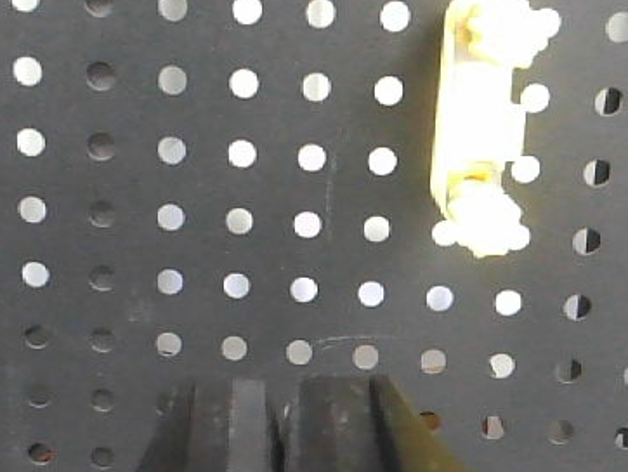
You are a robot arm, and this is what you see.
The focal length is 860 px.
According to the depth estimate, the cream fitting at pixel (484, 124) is 18.0cm from the camera.
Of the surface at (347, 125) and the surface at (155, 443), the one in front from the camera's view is the surface at (155, 443).
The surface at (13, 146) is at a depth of 18.7cm.
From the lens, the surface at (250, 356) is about 20.3cm away.
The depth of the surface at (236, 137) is 18.9cm.
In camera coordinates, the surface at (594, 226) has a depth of 19.5cm.
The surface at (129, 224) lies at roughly 19.4cm from the camera.
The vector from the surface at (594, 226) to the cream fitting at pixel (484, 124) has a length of 3.8cm.
